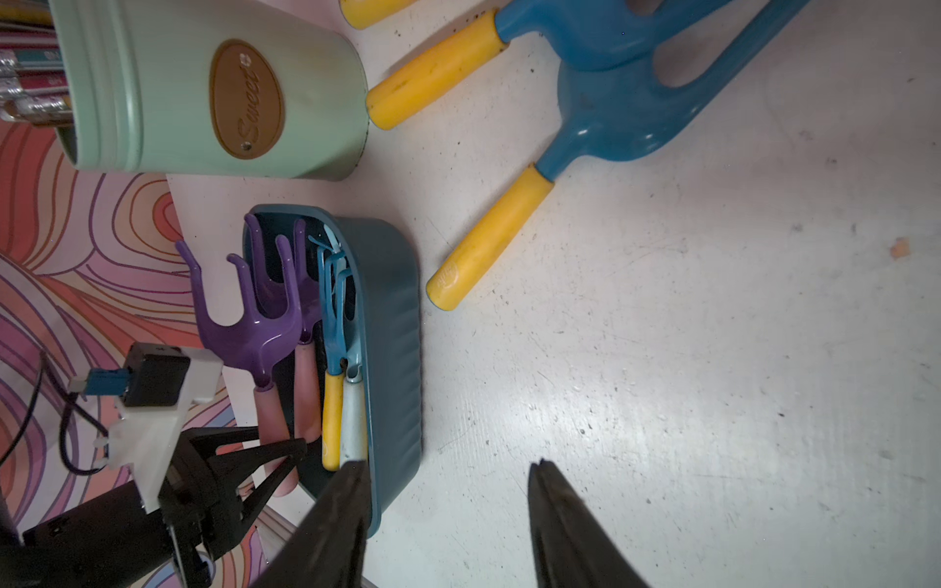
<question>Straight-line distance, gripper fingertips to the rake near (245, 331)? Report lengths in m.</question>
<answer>0.260 metres</answer>
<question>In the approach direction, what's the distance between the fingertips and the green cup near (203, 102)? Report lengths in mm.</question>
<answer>134 millimetres</answer>
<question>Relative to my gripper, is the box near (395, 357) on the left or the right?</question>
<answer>left</answer>
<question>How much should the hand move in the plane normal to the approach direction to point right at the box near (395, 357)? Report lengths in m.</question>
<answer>0.045 metres to the left; 0.053 metres down</answer>
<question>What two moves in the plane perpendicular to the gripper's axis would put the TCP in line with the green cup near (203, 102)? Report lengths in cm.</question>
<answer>13.5 centimetres to the left; 9.5 centimetres up</answer>
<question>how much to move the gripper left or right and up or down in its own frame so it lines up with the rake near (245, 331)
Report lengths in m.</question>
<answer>0.182 metres to the left; 0.065 metres down</answer>
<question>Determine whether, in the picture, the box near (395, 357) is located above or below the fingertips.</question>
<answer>above</answer>
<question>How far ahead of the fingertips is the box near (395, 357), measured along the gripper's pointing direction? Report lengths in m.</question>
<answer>0.126 metres</answer>
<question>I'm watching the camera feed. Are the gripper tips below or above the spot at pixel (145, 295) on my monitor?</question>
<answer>below</answer>
